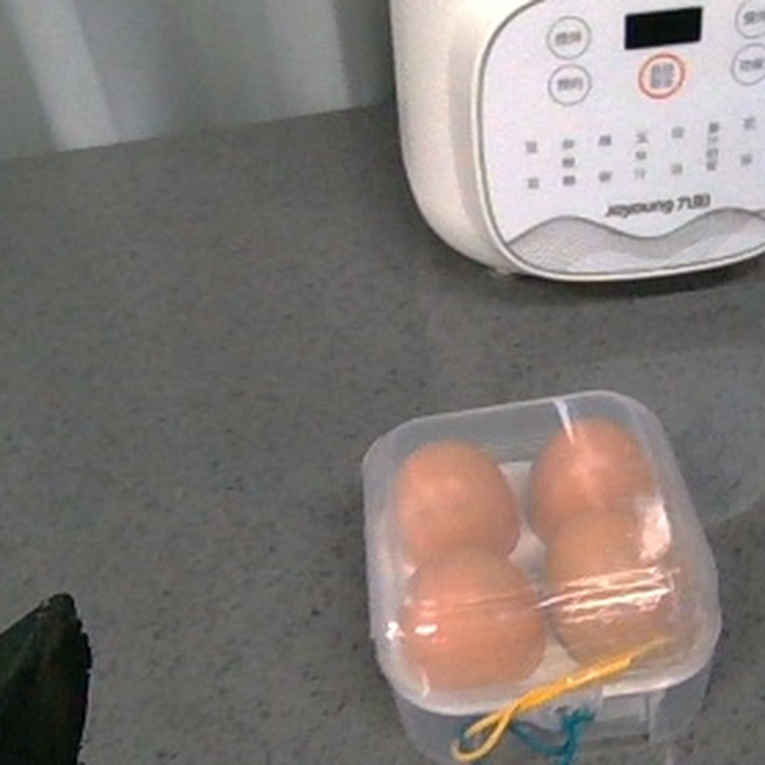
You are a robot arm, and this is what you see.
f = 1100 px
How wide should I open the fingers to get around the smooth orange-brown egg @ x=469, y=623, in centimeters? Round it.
~4 centimeters
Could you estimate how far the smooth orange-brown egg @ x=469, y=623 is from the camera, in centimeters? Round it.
~30 centimeters
